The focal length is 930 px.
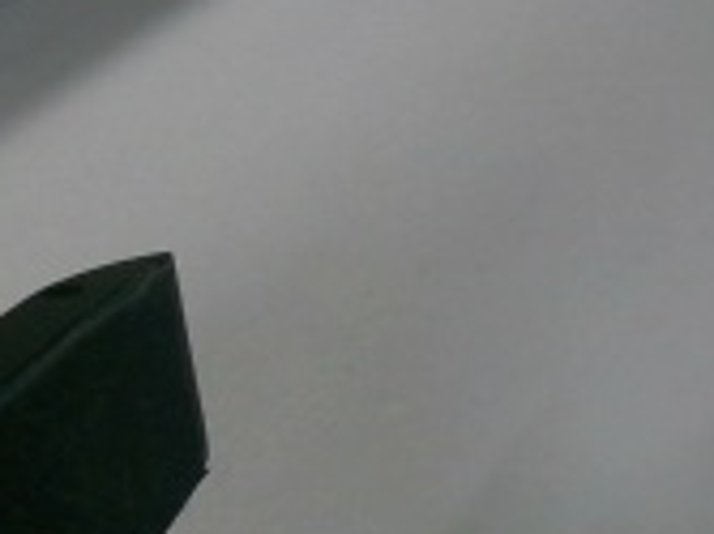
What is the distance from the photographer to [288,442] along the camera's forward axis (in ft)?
0.51

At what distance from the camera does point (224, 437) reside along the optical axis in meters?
0.16

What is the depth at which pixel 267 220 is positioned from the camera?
0.18 metres

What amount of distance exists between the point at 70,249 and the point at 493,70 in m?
0.09

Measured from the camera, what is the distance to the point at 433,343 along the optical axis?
0.16 metres

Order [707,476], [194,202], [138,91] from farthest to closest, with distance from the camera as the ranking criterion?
1. [138,91]
2. [194,202]
3. [707,476]

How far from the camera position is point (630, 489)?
0.449 ft

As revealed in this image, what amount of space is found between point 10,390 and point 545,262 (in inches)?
4.18

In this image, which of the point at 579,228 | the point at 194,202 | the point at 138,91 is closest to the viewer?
the point at 579,228

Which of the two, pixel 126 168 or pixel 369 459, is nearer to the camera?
pixel 369 459

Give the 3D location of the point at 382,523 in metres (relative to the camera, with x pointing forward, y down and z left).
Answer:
(0.143, 0.039, -0.004)

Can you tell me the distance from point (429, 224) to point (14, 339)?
0.10 m

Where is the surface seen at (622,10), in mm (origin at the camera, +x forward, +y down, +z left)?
(200, -57, -58)

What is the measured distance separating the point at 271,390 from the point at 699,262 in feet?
0.25

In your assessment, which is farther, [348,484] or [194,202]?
[194,202]

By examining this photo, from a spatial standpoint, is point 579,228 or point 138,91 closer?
point 579,228

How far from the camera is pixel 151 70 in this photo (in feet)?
0.70

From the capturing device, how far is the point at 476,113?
18.9cm

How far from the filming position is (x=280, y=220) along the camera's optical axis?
0.18 m

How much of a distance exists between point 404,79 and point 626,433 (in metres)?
0.09

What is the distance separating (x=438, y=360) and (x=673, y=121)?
0.07 m

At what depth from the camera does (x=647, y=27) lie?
0.20m

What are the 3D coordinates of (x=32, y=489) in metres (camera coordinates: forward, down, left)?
(0.079, 0.018, 0.025)
